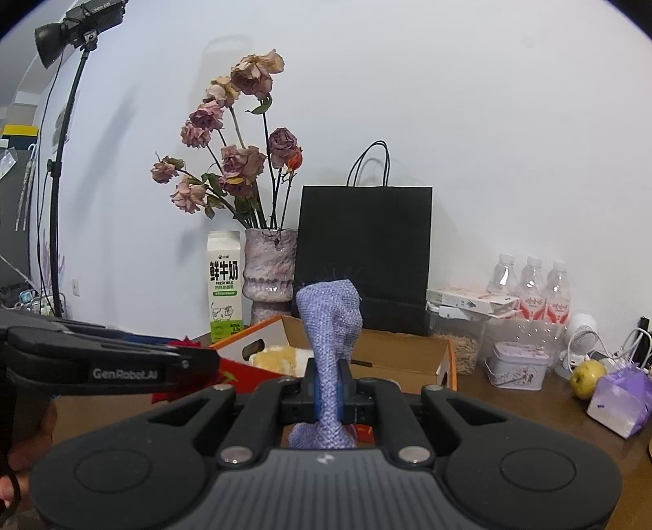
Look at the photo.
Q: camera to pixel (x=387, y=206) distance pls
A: 0.495m
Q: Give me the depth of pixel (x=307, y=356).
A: 0.441m
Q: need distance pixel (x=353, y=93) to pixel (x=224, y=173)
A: 0.354m
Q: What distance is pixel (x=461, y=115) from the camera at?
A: 0.508m
